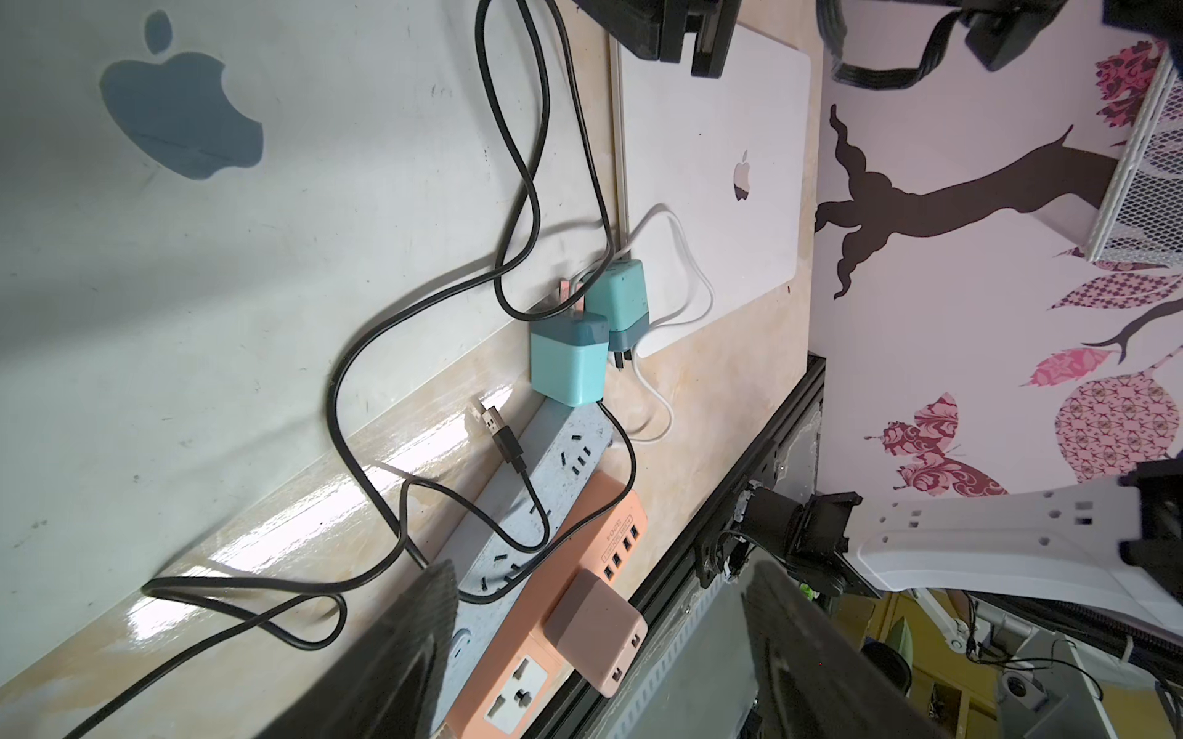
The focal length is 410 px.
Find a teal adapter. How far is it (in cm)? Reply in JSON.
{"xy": [569, 340], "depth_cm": 21.7}
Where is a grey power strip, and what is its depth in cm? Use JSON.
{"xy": [564, 440], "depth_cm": 23.6}
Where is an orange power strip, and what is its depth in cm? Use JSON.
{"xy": [515, 673], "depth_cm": 24.0}
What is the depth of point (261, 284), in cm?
13.5
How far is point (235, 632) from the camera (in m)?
0.156
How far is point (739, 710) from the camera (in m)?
0.695
